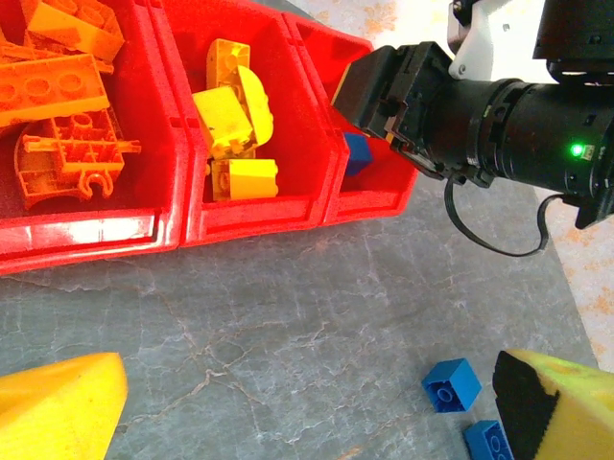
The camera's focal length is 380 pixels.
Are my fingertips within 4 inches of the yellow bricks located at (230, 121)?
no
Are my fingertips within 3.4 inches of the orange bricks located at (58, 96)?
no
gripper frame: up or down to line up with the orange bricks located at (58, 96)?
up
